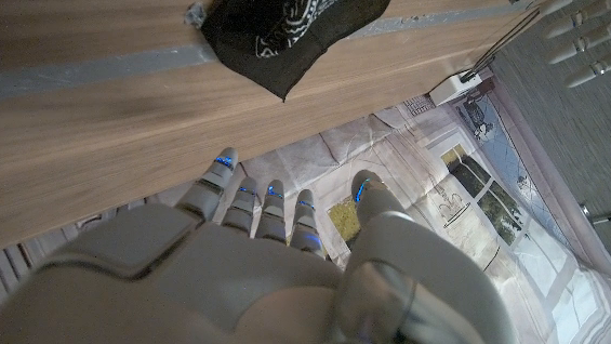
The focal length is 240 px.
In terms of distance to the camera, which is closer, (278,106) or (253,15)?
(253,15)

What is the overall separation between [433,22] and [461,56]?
0.286 meters

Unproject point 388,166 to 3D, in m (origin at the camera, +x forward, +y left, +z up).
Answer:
(0.550, -0.189, 0.011)

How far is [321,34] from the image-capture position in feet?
0.730

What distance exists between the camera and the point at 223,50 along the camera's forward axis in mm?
168

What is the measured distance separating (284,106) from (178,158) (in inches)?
5.99

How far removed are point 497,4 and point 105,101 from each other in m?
0.530

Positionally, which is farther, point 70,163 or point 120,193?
point 120,193

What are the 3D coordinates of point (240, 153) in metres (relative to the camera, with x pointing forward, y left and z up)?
(0.402, 0.109, 0.028)

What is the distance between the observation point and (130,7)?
133 mm

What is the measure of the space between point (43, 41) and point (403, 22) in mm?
317

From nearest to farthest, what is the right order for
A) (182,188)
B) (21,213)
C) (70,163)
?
(70,163), (21,213), (182,188)

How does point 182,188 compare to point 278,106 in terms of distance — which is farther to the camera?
point 182,188

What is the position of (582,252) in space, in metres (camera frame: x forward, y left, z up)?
(0.760, -0.873, -0.237)

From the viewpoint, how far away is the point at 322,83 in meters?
0.328

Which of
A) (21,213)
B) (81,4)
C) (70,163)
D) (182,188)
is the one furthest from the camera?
(182,188)

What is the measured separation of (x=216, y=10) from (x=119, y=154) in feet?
0.572

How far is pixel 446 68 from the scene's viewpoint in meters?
0.580

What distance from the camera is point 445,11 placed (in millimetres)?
320

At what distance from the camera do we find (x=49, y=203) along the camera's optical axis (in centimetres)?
25.3

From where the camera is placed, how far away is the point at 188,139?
0.280 m

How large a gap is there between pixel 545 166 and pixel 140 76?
3.594 feet

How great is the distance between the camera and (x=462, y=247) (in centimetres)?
50.9
